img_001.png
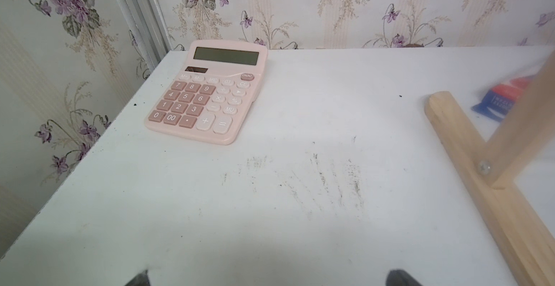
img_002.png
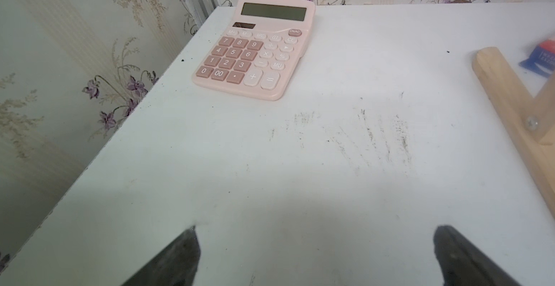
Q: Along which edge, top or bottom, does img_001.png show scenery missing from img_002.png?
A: top
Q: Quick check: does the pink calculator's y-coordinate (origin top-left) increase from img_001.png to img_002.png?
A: no
